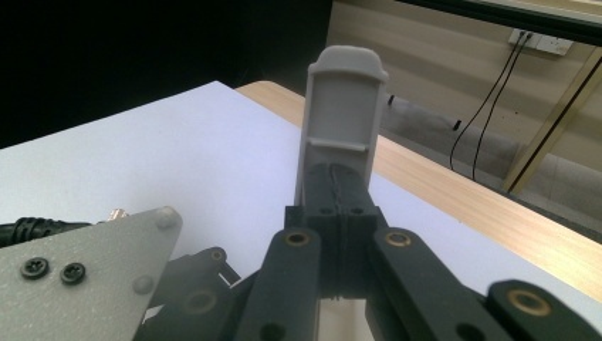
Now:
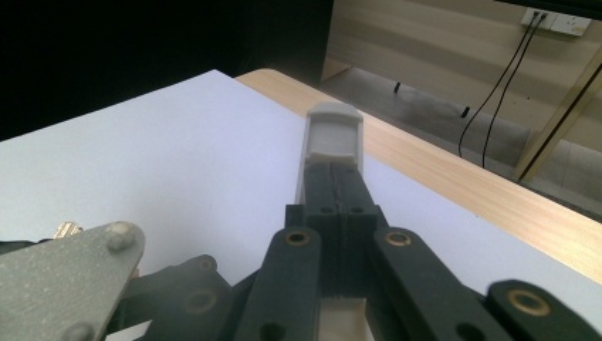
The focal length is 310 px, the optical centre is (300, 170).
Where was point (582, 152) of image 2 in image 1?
[569, 166]
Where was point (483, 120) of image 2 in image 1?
[473, 132]
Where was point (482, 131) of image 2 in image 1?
[472, 143]
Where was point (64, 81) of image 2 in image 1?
[67, 88]
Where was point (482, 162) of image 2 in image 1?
[472, 174]
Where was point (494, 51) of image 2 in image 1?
[484, 67]
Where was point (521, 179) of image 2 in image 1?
[510, 191]
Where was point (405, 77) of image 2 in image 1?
[399, 90]
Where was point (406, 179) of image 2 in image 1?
[396, 188]
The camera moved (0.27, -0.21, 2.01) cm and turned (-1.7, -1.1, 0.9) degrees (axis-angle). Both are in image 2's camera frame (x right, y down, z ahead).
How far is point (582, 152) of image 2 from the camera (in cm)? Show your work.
Same point in image 1: (569, 166)
Lens distortion: small
With the camera's turn undone = (569, 166) rotated by (1.7, 1.1, -0.9) degrees = (580, 152)
Disparity in x = 580 - 582 = -2 px, too small to triangulate
Depth ≈ 148.0 cm
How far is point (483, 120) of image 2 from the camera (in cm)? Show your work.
Same point in image 1: (473, 132)
Lens distortion: small
With the camera's turn undone = (473, 132) rotated by (1.7, 1.1, -0.9) degrees = (481, 119)
Disparity in x = 481 - 483 = -2 px, too small to triangulate
Depth ≈ 162.8 cm
